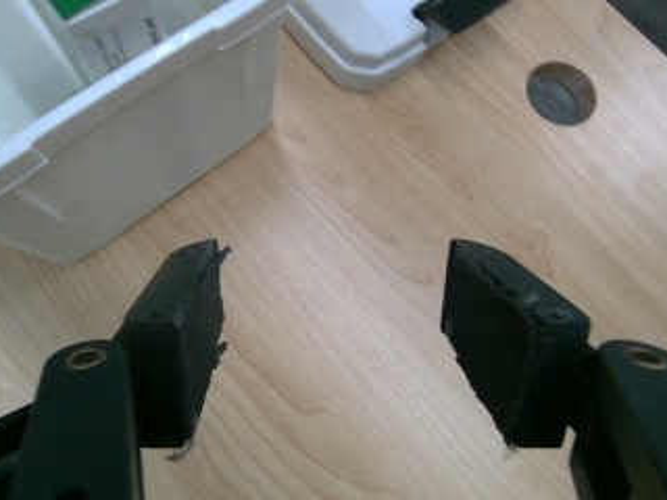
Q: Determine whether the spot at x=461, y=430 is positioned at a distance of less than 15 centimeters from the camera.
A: No
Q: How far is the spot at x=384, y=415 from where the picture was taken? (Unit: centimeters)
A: 25.4 centimeters
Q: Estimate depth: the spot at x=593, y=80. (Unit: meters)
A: 0.326 meters
